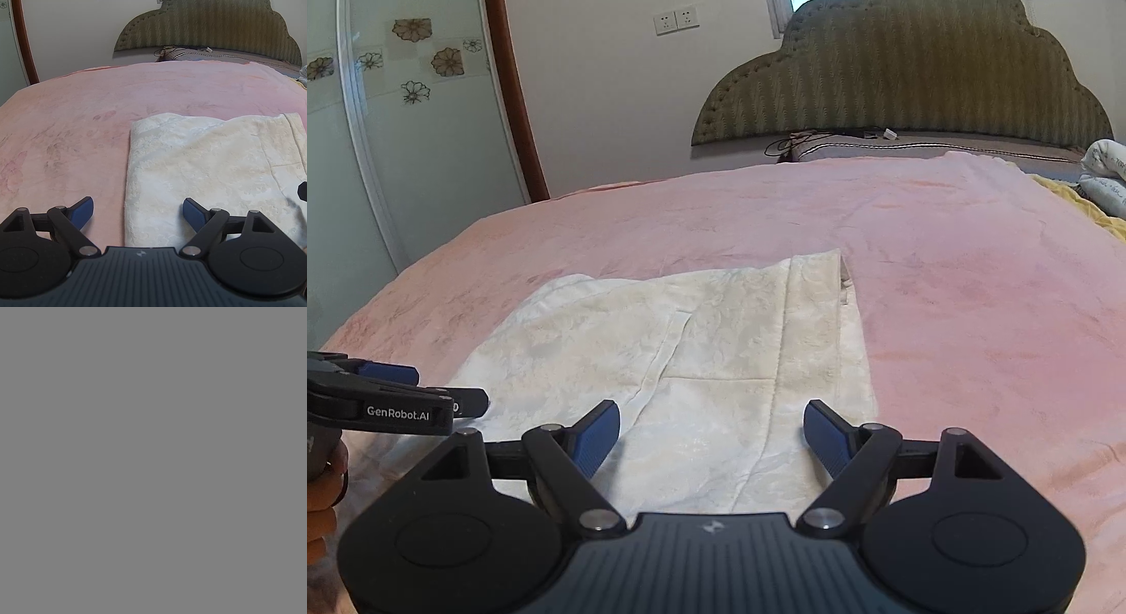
Is the pants at <208, 165> more remote from the camera than the pink bed at <52, 132>? Yes or no? Answer: No.
Say the depth of the surface at <37, 112>. Tell me briefly. Answer: The surface at <37, 112> sits 0.375 meters from the camera.
Between the surface at <164, 27> and the surface at <143, 241>, what's closest to the camera? Answer in a sentence. Answer: In the depth comparison of the surface at <164, 27> and the surface at <143, 241>, the closer one is the surface at <143, 241>.
What's the depth of the surface at <176, 151> in this frame? Answer in a sentence. Answer: From where the picture was taken, the surface at <176, 151> is about 0.207 meters away.
Along the viewing direction, how far away is the surface at <193, 28>? Answer in a sentence. Answer: The camera sees the surface at <193, 28> at a depth of 1.152 meters.
the depth at the surface at <112, 256>? Answer in a sentence. Answer: The surface at <112, 256> lies at roughly 0.057 meters from the camera.
If I drew a straight line from the pants at <208, 165> to the pink bed at <52, 132>, how long would it be? Answer in a sentence. Answer: The distance from the pants at <208, 165> to the pink bed at <52, 132> is 0.284 meters.
